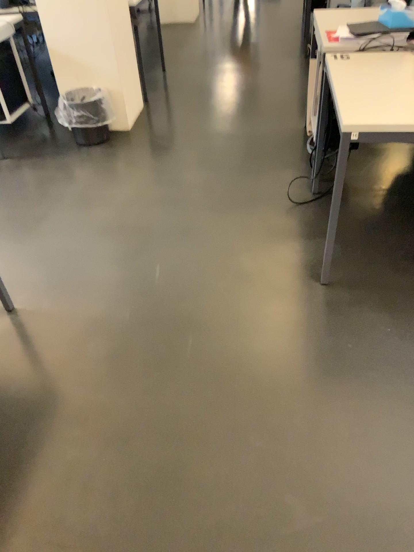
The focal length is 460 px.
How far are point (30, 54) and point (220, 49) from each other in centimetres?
212

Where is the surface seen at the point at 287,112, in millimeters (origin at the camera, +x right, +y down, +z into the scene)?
(616, -1205, 3527)

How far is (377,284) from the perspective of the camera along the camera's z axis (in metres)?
2.01

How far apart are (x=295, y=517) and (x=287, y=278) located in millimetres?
1025

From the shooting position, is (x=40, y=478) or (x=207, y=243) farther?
(x=207, y=243)

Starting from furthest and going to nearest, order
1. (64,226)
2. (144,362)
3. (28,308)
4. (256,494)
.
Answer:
(64,226) > (28,308) > (144,362) > (256,494)

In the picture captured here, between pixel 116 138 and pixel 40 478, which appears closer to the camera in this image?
pixel 40 478

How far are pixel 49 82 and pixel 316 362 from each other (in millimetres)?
3122

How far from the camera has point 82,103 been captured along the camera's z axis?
10.4 ft

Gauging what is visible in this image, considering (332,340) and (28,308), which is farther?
(28,308)

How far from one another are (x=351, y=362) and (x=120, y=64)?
253cm

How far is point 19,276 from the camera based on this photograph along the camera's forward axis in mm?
2215

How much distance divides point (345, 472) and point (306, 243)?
1144 millimetres

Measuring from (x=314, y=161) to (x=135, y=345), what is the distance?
1.46 metres

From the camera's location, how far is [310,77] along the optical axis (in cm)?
241

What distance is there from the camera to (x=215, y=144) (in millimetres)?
3168

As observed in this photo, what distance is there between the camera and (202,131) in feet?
11.0

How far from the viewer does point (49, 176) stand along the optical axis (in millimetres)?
2961

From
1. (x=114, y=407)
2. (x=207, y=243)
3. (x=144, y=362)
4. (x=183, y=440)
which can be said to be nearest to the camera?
(x=183, y=440)

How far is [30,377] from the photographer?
1.74 meters

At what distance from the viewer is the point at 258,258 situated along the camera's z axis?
2.20 meters

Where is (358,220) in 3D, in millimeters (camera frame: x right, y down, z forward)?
(783, -259, 2383)

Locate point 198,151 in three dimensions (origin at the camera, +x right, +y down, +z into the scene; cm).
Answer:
(-5, -80, 311)
